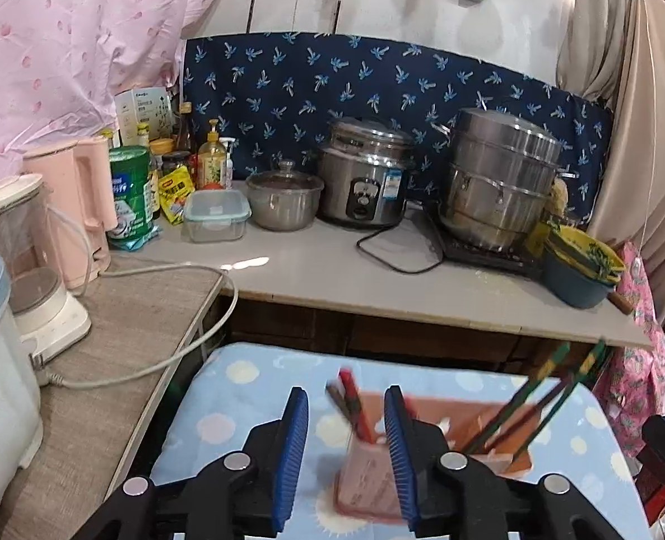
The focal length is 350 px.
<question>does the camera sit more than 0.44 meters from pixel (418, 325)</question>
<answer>Yes</answer>
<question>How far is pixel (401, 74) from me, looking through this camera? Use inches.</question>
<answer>About 35.8 inches from the camera.</answer>
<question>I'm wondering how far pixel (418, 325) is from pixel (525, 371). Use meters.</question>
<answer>approx 0.398 meters</answer>
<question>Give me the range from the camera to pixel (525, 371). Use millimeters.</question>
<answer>The depth is 823 millimeters.</answer>
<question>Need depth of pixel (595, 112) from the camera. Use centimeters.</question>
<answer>About 85.1 centimeters.</answer>
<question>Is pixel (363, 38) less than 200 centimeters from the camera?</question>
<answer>Yes</answer>
